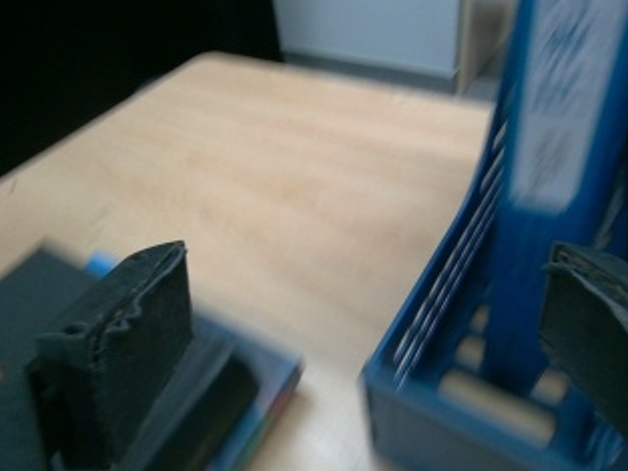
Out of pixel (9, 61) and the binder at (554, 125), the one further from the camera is pixel (9, 61).
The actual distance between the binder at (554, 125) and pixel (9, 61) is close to 151 centimetres.
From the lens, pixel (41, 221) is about 39 centimetres away.
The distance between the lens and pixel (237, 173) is 40 centimetres.
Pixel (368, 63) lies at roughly 164 centimetres from the camera.
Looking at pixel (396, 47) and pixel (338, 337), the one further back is pixel (396, 47).
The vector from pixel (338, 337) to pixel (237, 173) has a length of 20 centimetres.
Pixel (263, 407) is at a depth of 21 centimetres.
